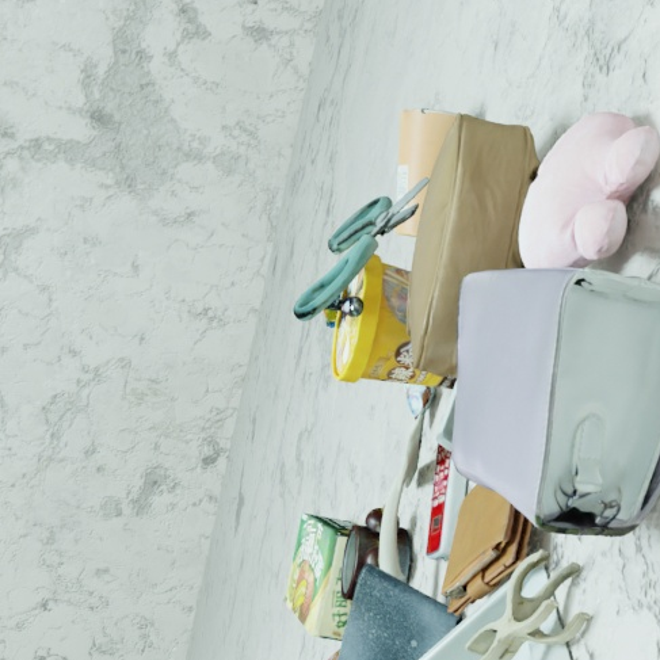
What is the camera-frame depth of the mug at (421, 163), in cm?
125.4
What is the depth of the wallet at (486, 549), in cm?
91.9
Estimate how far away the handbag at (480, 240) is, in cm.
100.0
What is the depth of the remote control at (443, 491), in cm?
108.9
